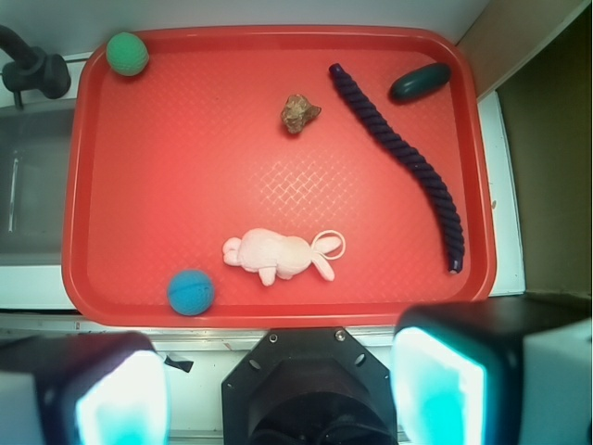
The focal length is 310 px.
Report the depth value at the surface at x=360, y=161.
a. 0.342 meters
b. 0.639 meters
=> a
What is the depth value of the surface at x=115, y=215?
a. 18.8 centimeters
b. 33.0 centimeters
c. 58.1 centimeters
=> b
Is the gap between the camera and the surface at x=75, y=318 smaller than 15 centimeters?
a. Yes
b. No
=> b
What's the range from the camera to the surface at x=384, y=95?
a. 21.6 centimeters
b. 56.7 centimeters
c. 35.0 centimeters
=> c
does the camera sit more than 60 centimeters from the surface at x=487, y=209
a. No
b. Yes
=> a
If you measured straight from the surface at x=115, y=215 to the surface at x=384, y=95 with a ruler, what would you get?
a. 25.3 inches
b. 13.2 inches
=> b
